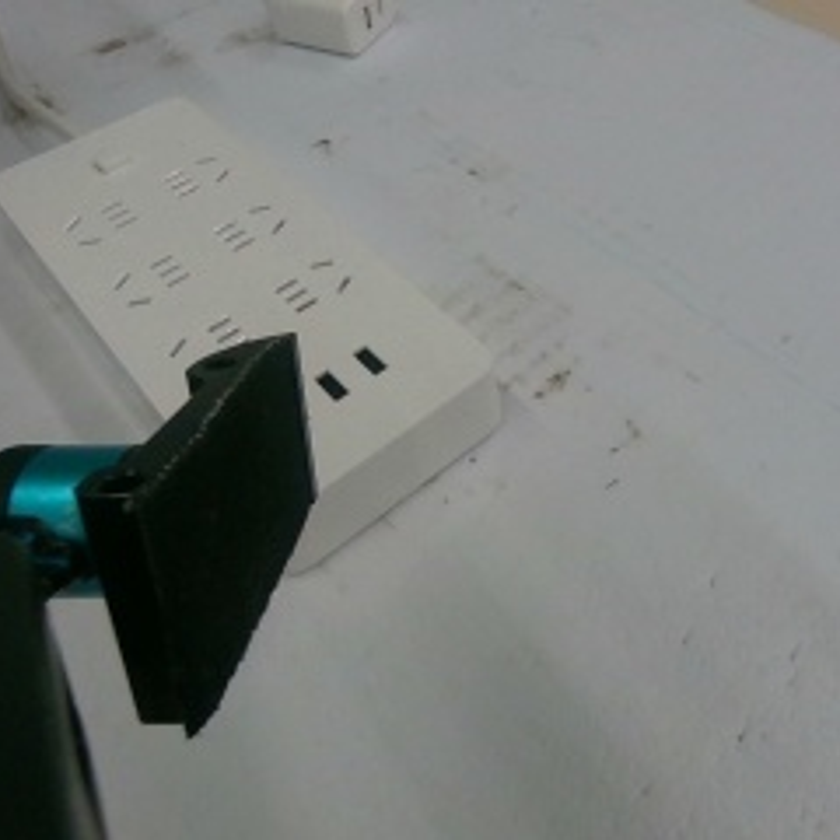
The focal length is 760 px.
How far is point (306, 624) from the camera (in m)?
0.211
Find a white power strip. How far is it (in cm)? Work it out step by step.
Pixel: (201, 257)
Endpoints: (144, 387), (337, 225)
Apparent span = √((337 - 144)² + (387 - 225)²) = 252 px
Physical span ≈ 8.5 cm
Depth = focal length · physical span / apparent span = 760 · 8.5 / 252 = 25.6 cm
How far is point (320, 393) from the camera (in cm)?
22.2
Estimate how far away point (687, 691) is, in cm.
19.7
